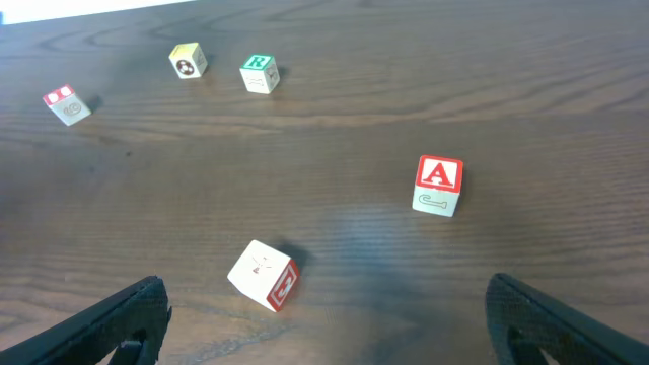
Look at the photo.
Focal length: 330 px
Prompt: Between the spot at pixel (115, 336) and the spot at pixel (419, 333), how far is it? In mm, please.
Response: 171 mm.

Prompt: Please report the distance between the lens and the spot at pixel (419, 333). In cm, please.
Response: 19.6 cm.

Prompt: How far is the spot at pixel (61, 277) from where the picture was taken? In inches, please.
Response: 10.1 in.

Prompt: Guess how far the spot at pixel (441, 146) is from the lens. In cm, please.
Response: 28.3 cm.

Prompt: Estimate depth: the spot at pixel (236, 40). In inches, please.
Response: 17.9 in.

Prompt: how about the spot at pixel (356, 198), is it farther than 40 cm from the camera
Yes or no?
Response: No.

